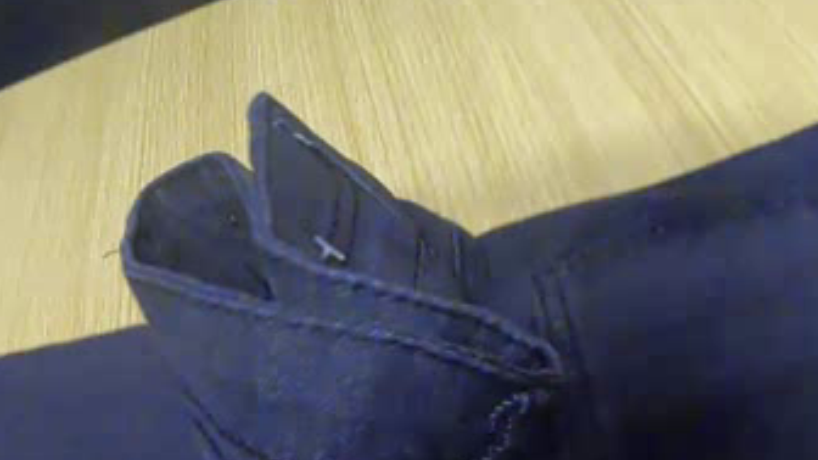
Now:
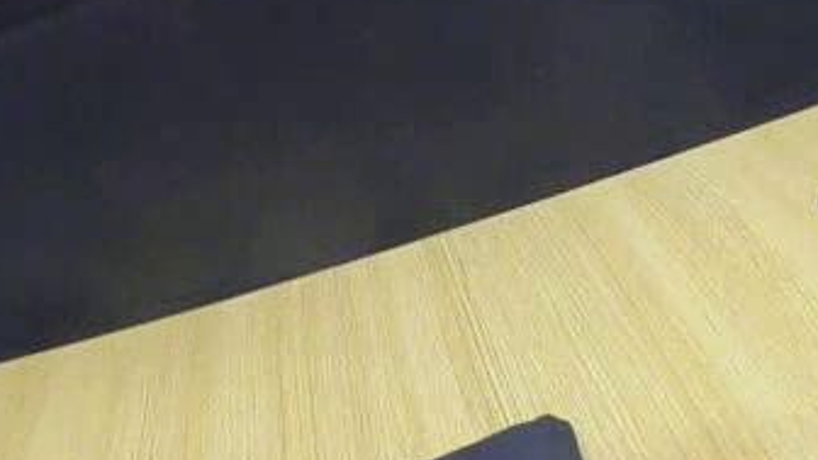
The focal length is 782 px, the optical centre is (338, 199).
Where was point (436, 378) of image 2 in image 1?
[585, 62]
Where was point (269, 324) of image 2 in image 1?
[311, 28]
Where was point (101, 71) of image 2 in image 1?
out of view
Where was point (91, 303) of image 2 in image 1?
[63, 25]
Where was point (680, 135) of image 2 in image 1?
out of view
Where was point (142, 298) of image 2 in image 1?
[132, 11]
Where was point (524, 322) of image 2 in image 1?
[683, 11]
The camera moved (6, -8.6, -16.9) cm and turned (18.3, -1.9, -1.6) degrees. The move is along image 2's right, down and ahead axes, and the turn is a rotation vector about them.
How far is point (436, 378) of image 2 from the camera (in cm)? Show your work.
Match in image 1: (585, 62)
Lens distortion: too large to triangulate
Depth by eye ~ 52.9 cm
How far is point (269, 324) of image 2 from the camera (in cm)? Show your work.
Match in image 1: (311, 28)
Lens distortion: too large to triangulate
Depth by eye ~ 65.5 cm
